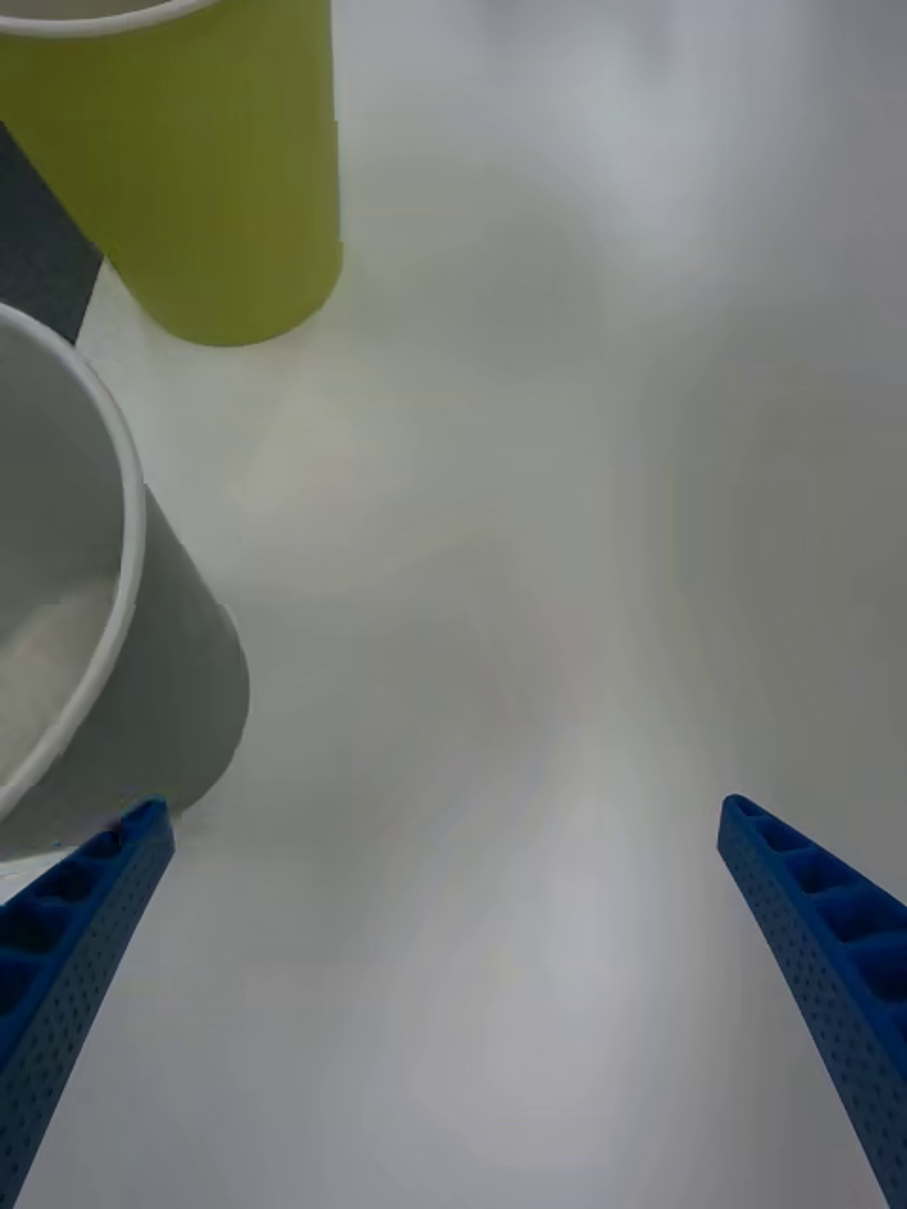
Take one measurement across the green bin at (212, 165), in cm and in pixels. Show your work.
True span ≈ 16.6 cm
Opposite edges: (42, 172), (337, 172)
Span in pixels = 337 - 42 = 295 px
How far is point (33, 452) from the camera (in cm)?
30.1
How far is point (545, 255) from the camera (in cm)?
54.5
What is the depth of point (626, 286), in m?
0.54
